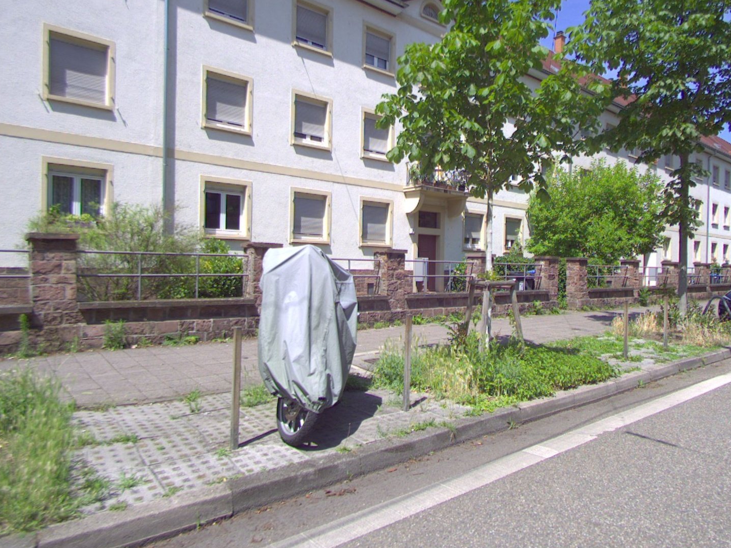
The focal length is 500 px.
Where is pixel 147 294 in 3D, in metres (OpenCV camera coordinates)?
(-3.63, 0.33, 8.66)

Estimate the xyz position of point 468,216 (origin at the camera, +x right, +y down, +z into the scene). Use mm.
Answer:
(4383, -2335, 21066)

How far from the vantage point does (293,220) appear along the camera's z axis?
16137 mm

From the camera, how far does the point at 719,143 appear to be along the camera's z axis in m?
41.9

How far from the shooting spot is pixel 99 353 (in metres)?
6.94

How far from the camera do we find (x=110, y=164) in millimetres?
12862

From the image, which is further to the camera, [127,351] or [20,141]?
[20,141]

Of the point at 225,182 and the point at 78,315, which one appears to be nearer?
the point at 78,315

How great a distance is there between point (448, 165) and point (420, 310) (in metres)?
4.43

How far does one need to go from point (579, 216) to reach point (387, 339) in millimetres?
15570

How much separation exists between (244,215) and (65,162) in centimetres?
455

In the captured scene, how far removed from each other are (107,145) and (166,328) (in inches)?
278

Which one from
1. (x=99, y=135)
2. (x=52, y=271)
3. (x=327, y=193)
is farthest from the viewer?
(x=327, y=193)

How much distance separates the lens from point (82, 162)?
12.5 m

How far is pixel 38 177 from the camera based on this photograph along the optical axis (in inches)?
472

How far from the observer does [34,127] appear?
11.9m

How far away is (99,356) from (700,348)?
9506 millimetres

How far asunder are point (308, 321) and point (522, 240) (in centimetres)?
2055

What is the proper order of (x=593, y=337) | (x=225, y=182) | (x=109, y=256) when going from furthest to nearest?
(x=225, y=182) → (x=593, y=337) → (x=109, y=256)

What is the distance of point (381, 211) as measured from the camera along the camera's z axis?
1824 cm

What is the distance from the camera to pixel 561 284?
51.6 feet

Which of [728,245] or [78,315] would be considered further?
[728,245]

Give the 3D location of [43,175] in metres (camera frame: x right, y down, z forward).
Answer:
(-7.42, -2.19, 12.03)
